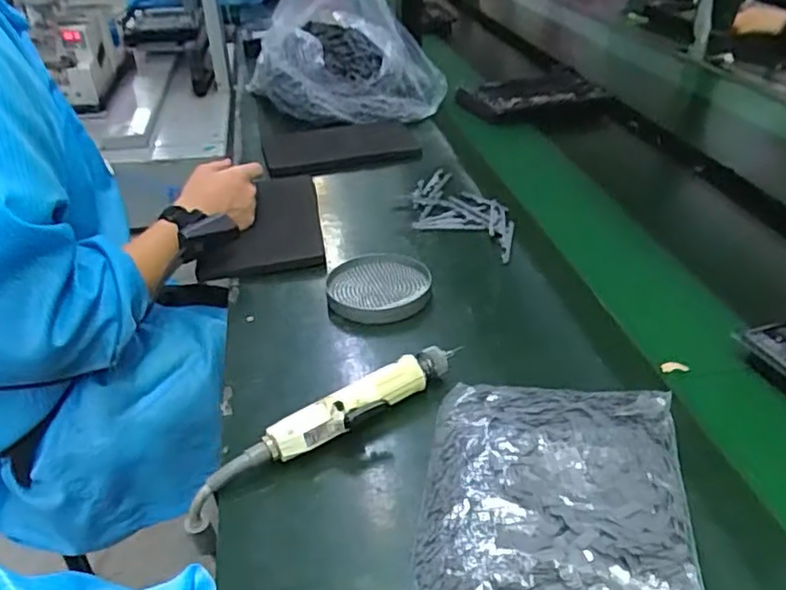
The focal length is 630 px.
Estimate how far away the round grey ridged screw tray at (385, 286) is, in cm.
69.7
